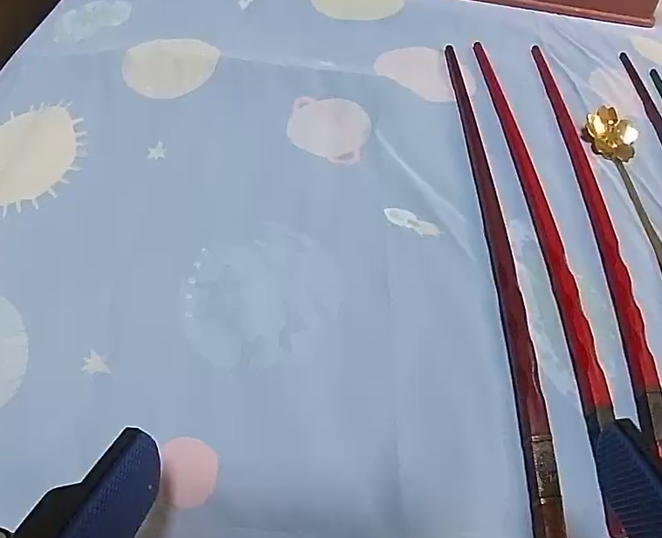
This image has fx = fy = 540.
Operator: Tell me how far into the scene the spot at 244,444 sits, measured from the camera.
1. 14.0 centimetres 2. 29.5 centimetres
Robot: 1
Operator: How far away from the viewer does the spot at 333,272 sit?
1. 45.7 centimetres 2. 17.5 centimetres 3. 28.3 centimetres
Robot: 2
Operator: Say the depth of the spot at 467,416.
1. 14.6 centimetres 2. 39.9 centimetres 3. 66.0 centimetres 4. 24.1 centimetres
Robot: 1
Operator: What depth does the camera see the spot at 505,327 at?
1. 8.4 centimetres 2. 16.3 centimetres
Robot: 2
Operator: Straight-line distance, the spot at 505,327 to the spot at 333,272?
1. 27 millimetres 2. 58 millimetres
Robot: 2
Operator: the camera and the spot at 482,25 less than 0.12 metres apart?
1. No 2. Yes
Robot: 1
